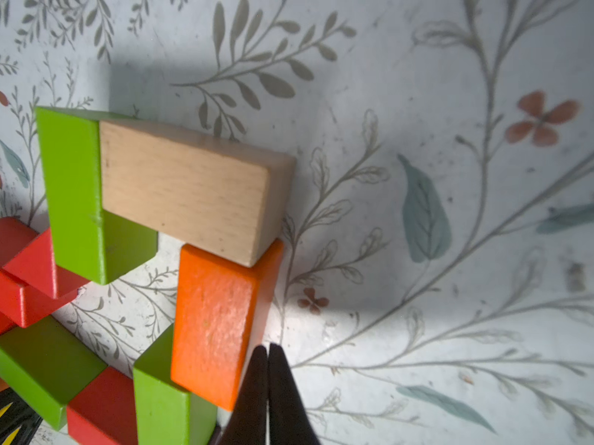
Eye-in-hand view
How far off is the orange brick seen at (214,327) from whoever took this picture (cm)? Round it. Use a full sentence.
Relative to the camera, the orange brick seen at (214,327) sits at a depth of 9 centimetres.
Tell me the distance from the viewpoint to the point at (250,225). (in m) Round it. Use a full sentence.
From where the picture was taken, the point at (250,225) is about 0.07 metres away.
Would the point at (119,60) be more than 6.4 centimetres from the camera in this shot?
yes
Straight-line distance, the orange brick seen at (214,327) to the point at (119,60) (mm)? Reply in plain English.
Straight-line distance, the orange brick seen at (214,327) to the point at (119,60): 108 millimetres.
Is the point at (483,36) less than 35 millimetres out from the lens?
no
